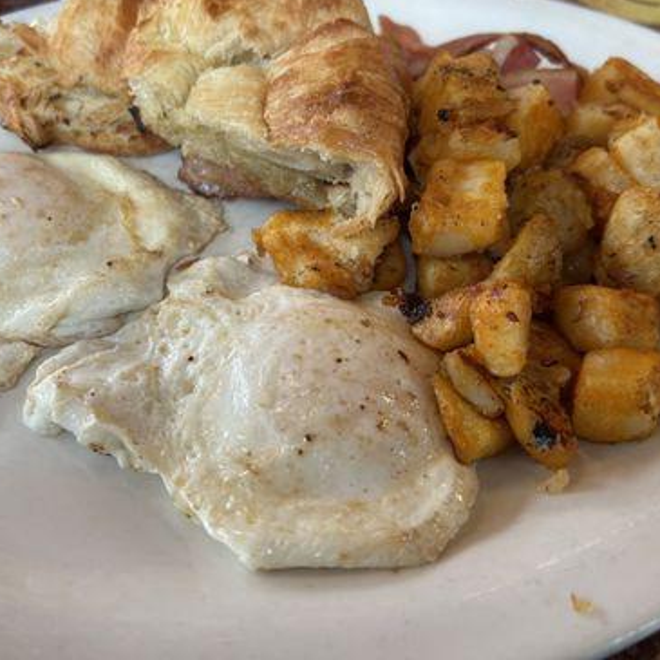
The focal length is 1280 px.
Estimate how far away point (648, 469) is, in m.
0.29
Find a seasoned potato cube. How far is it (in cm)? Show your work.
Location: (324, 250)
Edge pixels: (254, 239), (377, 259)
Size in the image = √((377 − 254)² + (259 − 239)²) = 125 px
Physical size ≈ 3.2 cm
Distance = focal length × physical size ÷ size in the image = 1280 × 3.2 ÷ 125 = 32.8 cm
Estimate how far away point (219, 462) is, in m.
0.29
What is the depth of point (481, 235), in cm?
31.2
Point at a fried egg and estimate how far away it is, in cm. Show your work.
Location: (270, 420)
Edge pixels: (67, 348), (472, 496)
Size in the image = √((472 − 67)² + (496 − 348)²) = 431 px
Physical size ≈ 10.0 cm
Distance = focal length × physical size ÷ size in the image = 1280 × 10.0 ÷ 431 = 29.7 cm
